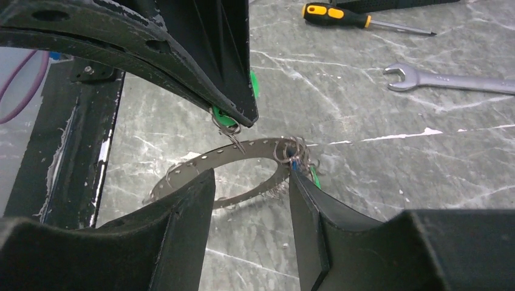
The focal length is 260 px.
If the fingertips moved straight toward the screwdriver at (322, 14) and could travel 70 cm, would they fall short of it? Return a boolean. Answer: False
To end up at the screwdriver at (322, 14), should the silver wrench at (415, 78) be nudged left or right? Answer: left
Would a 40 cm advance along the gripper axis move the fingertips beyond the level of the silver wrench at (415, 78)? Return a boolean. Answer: True
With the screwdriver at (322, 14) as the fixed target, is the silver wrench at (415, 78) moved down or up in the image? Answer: up
